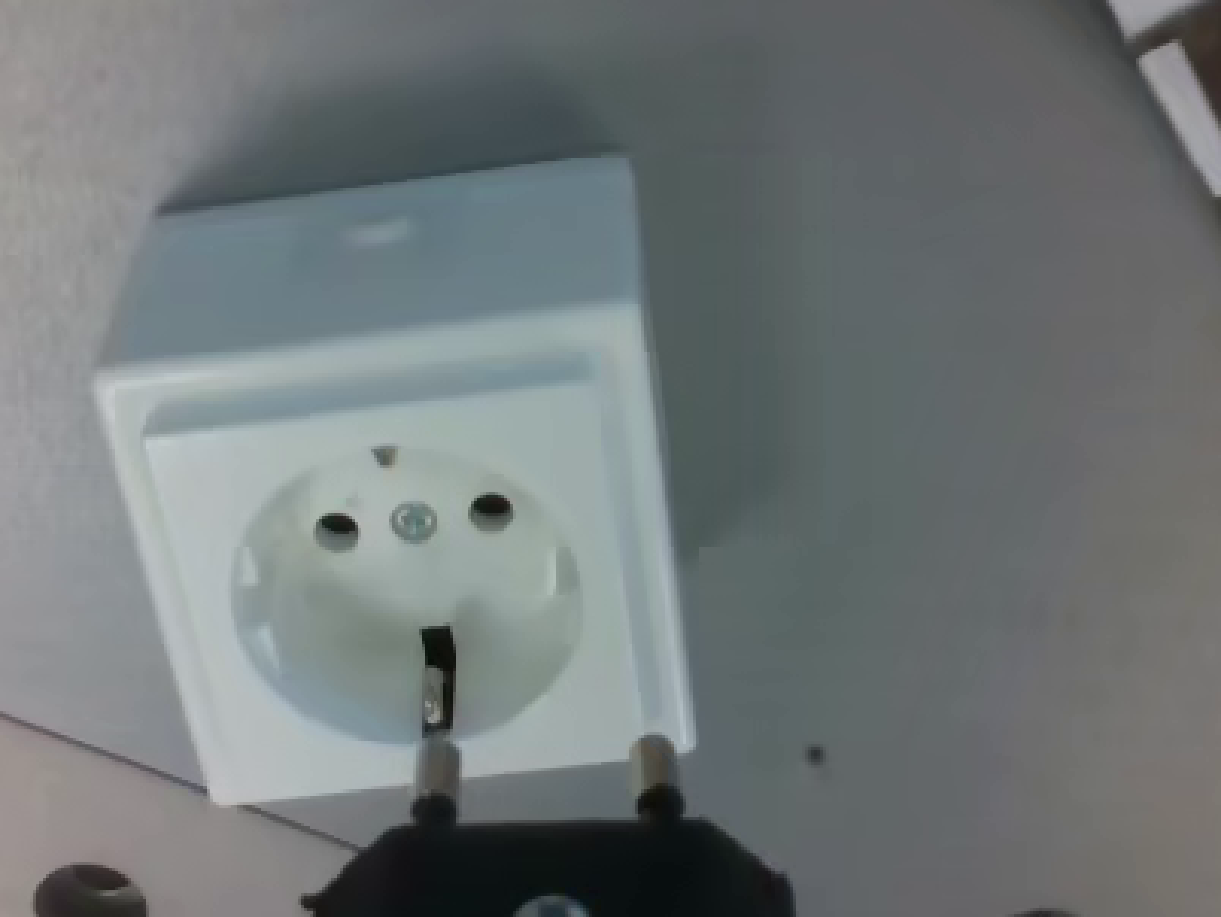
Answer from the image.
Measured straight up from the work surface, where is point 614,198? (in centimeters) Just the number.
1.6
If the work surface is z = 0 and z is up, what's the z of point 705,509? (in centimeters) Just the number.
0.0
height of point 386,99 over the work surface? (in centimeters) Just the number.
0.0
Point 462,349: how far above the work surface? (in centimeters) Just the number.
4.6
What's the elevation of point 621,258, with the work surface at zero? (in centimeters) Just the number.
3.4
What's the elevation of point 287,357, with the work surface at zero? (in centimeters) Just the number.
4.6
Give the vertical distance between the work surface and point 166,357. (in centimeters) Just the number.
4.4
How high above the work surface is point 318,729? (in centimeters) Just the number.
5.1
